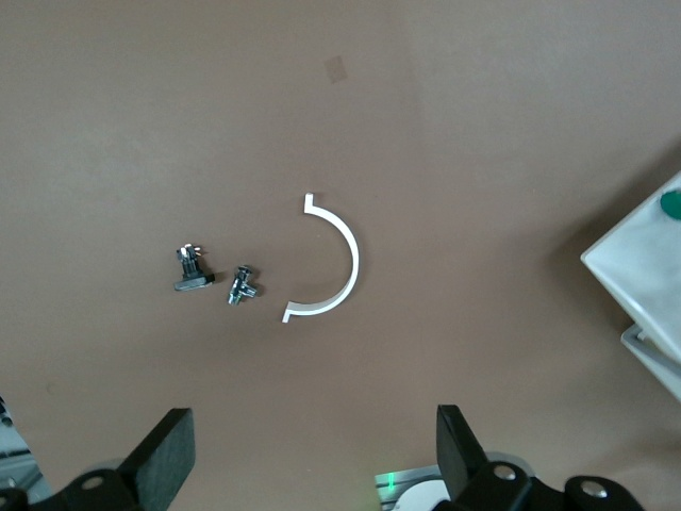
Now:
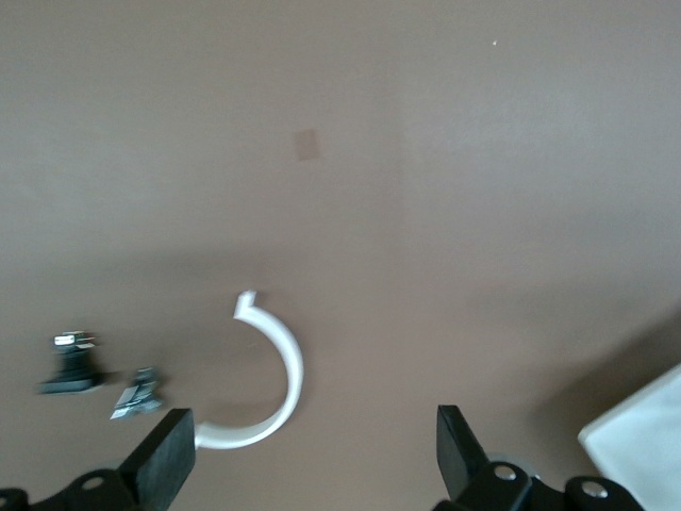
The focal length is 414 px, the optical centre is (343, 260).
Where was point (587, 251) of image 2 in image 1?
[578, 115]
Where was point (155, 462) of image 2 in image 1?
on the gripper
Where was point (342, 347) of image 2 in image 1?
[387, 226]
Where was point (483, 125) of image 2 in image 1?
[474, 24]
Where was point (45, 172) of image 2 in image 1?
[149, 128]
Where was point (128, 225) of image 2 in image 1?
[213, 157]
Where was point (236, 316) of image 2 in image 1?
[304, 212]
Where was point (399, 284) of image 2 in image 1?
[425, 169]
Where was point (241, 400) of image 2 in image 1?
[317, 280]
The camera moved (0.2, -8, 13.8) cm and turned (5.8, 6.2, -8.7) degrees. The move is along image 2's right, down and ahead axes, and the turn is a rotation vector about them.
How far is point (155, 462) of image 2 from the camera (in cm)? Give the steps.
Match in image 1: it moves with the camera, so can't triangulate
Depth ~ 12.0 cm
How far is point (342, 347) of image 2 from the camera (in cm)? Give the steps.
Match in image 1: (387, 226)
Lens distortion: small
Corrected for the turn = (387, 226) rotated by (-5.8, -6.2, 8.7) degrees = (344, 272)
Disparity in y = 272 - 347 = -75 px
Pixels from centre = 272 - 260 = 12 px
Depth = (focal length * move down - pixels from centre * move ahead) / disparity = (414 * (-8) - 12 * 13.8) / (-75) = (-3312 - 165.6) / (-75) = -3477.6 / (-75) = 46.4 cm
